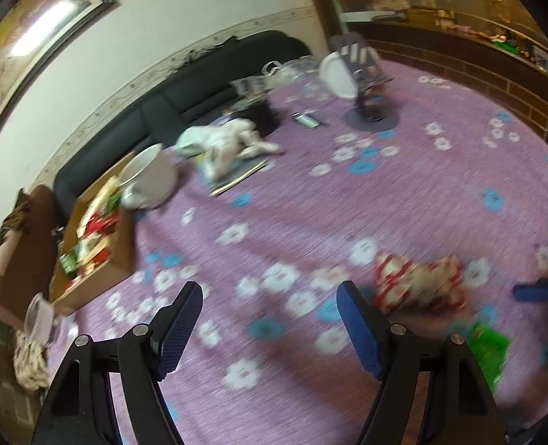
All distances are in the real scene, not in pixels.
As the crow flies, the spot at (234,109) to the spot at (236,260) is 223 millimetres.
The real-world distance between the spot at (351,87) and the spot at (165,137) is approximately 1055 millimetres.
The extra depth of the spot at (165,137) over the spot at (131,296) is 828 millimetres.
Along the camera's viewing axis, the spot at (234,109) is 291 millimetres out.
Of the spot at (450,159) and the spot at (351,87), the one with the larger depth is the spot at (351,87).
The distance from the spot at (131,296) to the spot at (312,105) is 369 millimetres.
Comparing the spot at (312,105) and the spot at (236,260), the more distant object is the spot at (312,105).
